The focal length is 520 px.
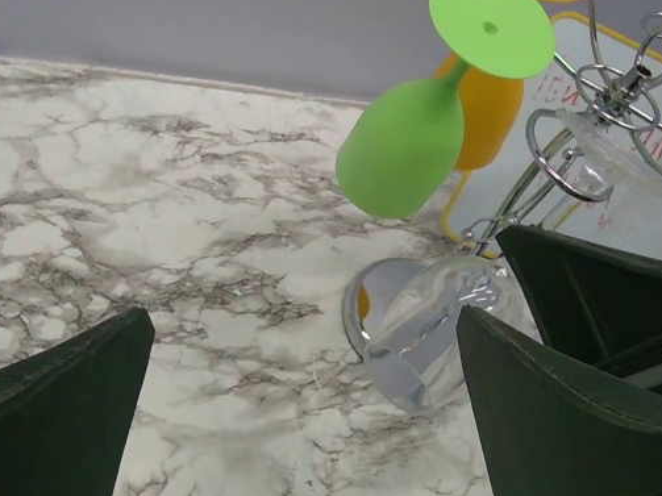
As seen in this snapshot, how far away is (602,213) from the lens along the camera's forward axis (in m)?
0.600

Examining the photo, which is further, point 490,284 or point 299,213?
point 299,213

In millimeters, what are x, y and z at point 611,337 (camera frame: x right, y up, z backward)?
(121, -39, -221)

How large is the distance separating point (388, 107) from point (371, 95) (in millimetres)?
432

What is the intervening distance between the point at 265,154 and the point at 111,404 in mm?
547

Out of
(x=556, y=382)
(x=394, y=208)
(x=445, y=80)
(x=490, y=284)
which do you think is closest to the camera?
(x=556, y=382)

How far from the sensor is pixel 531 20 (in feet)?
0.950

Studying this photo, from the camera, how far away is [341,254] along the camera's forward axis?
0.593 meters

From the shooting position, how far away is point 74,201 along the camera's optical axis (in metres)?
0.530

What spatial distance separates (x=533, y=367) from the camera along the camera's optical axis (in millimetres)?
97

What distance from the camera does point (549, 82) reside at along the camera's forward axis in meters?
0.575

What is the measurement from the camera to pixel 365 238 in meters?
0.616

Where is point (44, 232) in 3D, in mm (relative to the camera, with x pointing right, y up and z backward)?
(-283, 16, -503)

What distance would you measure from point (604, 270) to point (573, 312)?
0.024 metres

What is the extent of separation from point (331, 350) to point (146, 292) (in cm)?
19.1

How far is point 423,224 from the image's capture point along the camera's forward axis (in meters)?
0.657

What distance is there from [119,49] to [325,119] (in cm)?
27.6

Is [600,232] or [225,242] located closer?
[225,242]

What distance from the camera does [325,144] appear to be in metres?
0.687

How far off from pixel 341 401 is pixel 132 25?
0.499m

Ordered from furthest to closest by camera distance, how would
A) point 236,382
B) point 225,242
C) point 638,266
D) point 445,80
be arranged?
point 225,242
point 236,382
point 445,80
point 638,266

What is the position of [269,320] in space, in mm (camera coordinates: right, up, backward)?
(-63, -73, -521)

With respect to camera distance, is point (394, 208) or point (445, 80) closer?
point (445, 80)
